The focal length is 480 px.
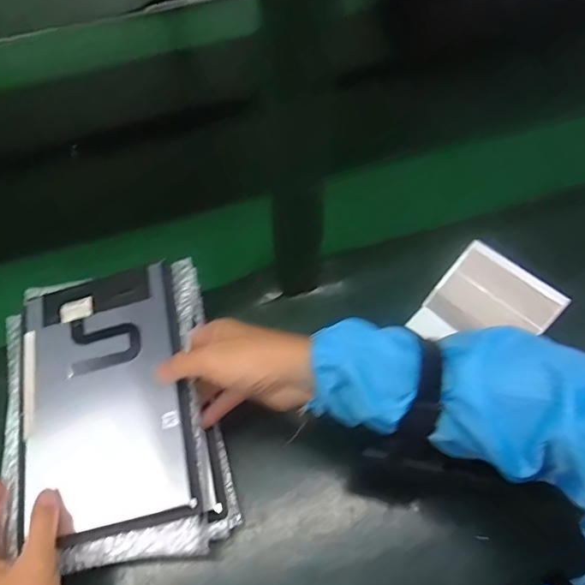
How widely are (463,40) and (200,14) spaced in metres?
0.536

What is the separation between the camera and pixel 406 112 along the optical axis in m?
1.265

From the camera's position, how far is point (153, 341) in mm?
457

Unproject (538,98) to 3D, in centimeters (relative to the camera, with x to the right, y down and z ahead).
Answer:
(49.7, -38.6, 104.3)

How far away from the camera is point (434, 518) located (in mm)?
421

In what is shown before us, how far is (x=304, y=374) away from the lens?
363mm

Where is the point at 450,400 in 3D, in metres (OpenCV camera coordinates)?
(0.118, 0.082, 0.354)

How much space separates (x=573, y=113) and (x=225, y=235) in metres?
0.811

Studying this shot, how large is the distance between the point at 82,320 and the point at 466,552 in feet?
1.406

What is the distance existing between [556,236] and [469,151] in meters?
0.660

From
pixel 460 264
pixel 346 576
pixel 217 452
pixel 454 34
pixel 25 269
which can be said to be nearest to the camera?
pixel 346 576

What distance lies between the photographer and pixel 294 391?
0.375 meters

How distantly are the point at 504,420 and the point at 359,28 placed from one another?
43.74 inches

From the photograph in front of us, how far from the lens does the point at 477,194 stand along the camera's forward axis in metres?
0.464

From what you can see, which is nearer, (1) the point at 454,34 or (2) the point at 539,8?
(2) the point at 539,8

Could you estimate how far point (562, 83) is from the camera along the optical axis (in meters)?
1.003

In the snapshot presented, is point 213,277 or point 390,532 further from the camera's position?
point 213,277

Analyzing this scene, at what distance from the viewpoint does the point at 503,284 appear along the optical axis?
54.1 centimetres

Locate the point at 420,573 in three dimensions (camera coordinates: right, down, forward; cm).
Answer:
(11.2, 24.8, 39.7)

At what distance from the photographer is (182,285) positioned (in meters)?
0.481

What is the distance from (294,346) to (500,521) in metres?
0.255

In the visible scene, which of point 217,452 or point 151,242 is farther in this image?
point 151,242

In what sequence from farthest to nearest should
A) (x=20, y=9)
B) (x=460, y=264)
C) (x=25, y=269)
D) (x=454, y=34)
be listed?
(x=20, y=9), (x=454, y=34), (x=25, y=269), (x=460, y=264)
